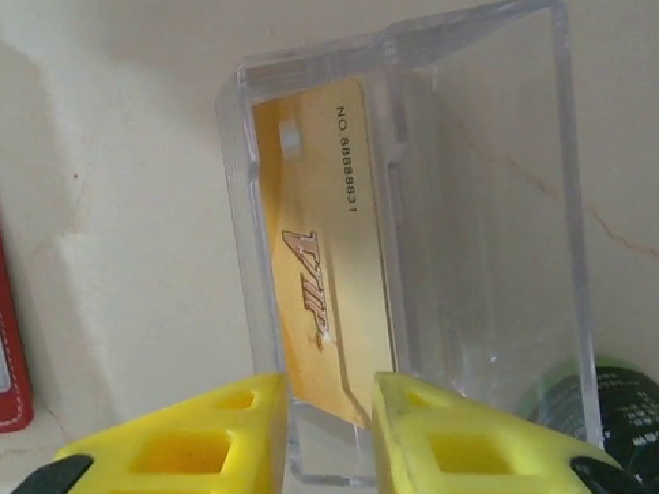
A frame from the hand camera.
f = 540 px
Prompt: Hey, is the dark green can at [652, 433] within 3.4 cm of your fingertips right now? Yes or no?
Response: No

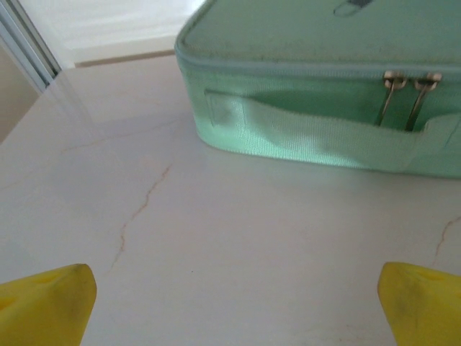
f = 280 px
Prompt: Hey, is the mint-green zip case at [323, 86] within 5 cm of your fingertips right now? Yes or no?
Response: No

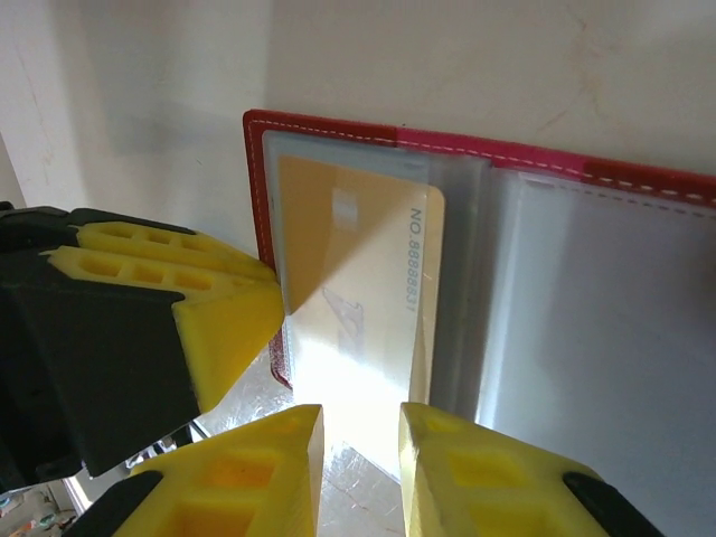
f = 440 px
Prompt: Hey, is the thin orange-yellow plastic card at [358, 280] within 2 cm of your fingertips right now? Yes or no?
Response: No

